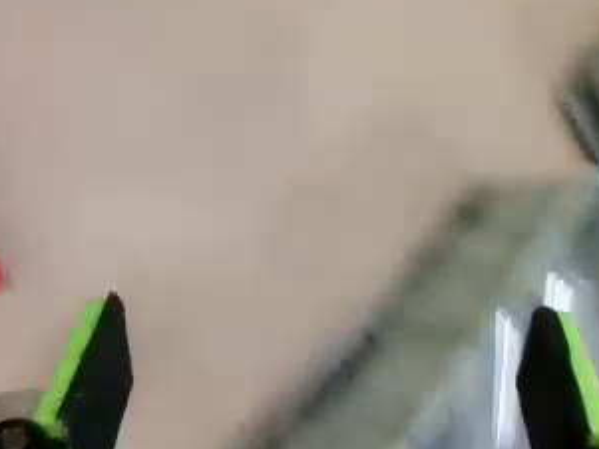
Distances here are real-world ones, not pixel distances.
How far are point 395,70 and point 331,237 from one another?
0.402 ft

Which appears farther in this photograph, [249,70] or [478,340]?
[249,70]

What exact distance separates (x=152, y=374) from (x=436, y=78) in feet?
0.889

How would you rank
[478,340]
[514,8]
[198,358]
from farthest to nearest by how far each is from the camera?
1. [514,8]
2. [198,358]
3. [478,340]

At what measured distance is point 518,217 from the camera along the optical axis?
41.2cm

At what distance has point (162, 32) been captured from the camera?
0.398 metres

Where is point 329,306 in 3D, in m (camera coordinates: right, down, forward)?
(0.018, 0.049, 0.429)

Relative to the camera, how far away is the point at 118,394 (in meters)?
0.133

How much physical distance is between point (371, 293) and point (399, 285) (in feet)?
0.068

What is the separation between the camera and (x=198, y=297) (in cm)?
39.3

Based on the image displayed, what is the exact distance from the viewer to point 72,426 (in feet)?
0.359

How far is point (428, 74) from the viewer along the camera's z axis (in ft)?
1.571

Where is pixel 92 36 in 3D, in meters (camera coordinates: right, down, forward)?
(-0.115, -0.103, 0.379)

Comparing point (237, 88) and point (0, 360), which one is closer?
point (0, 360)

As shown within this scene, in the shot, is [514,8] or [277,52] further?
[514,8]

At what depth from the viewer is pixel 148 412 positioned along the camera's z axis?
37.5 cm

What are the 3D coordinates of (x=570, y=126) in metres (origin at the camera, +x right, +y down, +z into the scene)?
(0.213, -0.074, 0.538)

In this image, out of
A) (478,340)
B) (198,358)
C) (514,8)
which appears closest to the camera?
(478,340)

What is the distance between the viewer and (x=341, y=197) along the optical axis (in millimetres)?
439

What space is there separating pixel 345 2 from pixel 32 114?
8.41 inches

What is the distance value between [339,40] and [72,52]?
0.170 meters

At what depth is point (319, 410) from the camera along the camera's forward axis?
387 mm

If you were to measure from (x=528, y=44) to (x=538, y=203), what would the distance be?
178 millimetres
